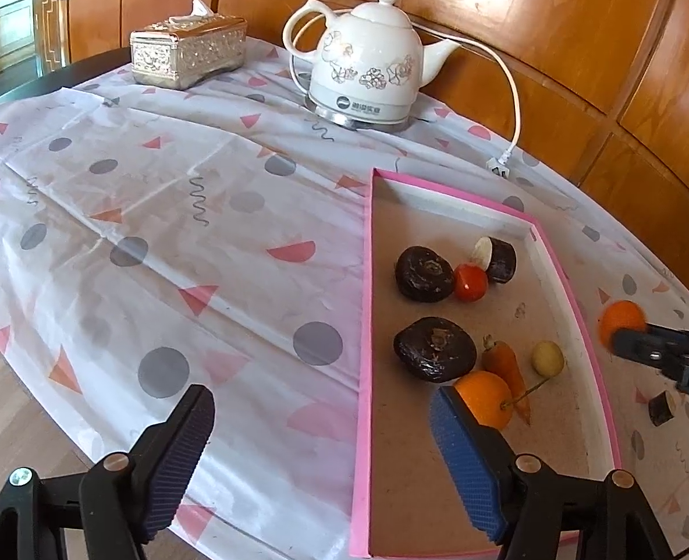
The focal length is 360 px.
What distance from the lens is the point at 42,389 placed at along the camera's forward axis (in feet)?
0.545

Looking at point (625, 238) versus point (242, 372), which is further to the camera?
point (625, 238)

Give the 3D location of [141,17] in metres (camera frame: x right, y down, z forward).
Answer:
(-0.506, -0.689, 0.624)

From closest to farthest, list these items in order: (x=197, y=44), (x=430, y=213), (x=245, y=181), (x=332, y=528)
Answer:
(x=332, y=528)
(x=245, y=181)
(x=430, y=213)
(x=197, y=44)

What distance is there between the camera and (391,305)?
0.250 meters

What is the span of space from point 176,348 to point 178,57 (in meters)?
0.442

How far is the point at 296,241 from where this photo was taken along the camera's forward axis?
0.274 meters

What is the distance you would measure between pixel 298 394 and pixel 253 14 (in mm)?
707

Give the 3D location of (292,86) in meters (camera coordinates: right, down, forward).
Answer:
(-0.077, -0.306, 0.502)

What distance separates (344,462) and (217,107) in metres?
0.428

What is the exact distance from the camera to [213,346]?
7.77 inches

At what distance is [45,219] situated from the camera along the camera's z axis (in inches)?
8.85

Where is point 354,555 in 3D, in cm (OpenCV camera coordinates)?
(0.7, 12.4, 12.8)

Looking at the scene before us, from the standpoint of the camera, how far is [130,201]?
0.262 m

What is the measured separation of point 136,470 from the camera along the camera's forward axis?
0.063 meters

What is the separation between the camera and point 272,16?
0.541 metres

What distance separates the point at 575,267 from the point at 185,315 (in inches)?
16.48

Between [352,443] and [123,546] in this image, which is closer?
[123,546]

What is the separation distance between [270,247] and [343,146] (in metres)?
0.174

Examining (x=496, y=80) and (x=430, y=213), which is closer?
(x=430, y=213)

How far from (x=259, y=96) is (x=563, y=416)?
0.520 meters

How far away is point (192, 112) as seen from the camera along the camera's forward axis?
39.2cm

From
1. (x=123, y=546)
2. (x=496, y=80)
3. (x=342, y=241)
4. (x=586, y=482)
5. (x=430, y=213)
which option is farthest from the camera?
(x=496, y=80)
